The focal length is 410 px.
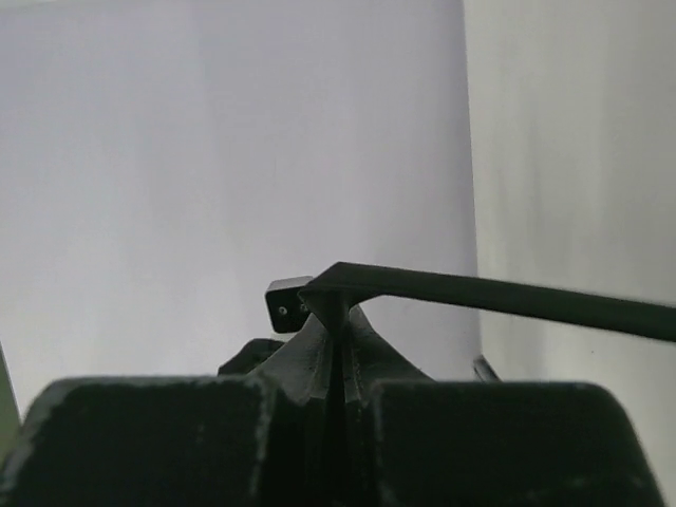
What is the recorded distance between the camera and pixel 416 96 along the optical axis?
69.2cm

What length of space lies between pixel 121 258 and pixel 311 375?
790 mm

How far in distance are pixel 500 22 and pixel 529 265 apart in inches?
11.70

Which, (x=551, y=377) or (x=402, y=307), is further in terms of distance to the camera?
(x=402, y=307)

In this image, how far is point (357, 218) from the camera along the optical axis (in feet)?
2.396

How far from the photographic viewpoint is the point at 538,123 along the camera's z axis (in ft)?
1.397

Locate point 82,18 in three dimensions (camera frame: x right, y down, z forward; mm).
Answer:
(-435, -394, 691)

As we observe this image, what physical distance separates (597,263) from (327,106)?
499 mm

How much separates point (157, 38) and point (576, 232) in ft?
2.305

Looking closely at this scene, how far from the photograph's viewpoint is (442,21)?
0.671 metres

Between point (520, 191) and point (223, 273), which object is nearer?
point (520, 191)

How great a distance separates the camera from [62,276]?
77.2 cm

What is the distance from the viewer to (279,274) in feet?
2.467

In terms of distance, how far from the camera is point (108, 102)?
0.714 m

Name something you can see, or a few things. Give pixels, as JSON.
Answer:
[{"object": "thin black strap", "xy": [496, 297]}]

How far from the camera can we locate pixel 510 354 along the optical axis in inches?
23.94

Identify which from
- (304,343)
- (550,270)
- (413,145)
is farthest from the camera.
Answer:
(413,145)

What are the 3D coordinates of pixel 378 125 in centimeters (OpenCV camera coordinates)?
(6.1, -21.8, 70.3)
